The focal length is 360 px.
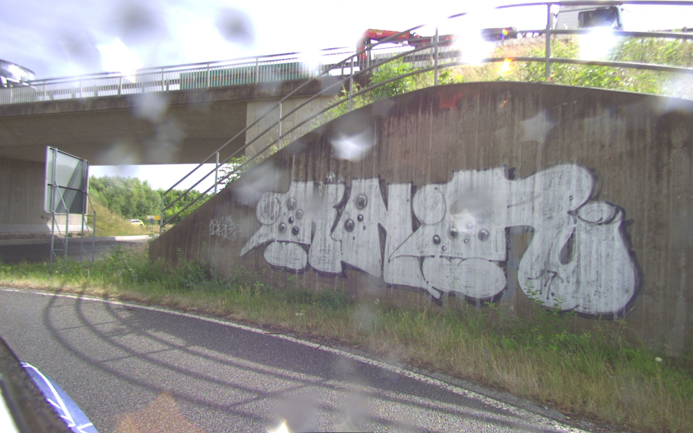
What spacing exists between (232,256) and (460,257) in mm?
5202

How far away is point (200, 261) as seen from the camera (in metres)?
8.85

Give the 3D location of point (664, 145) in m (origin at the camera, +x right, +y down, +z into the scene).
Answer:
(3.67, -0.77, 4.09)

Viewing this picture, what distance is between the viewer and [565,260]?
467 cm

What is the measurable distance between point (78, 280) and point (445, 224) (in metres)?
8.40

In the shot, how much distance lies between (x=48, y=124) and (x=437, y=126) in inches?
759

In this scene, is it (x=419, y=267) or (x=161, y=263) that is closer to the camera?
(x=419, y=267)

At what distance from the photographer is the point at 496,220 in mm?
5310

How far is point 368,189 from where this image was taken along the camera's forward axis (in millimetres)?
6726

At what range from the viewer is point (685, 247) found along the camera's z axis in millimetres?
3929

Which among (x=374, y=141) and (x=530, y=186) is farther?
(x=374, y=141)

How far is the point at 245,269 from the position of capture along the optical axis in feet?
27.2

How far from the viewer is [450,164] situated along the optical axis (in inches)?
228

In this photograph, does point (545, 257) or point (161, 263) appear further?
point (161, 263)

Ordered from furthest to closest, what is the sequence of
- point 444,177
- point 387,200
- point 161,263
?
point 161,263 > point 387,200 > point 444,177

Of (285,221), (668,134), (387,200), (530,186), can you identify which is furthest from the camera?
(285,221)

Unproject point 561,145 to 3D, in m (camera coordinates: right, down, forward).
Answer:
(2.95, -0.91, 4.83)

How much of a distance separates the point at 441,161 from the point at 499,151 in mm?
887

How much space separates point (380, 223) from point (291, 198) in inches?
85.4

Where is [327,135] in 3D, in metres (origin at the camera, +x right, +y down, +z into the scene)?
(-0.29, -1.60, 7.37)

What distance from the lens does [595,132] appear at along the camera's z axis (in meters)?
4.55

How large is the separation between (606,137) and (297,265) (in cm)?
557

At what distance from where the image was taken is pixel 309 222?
746 centimetres
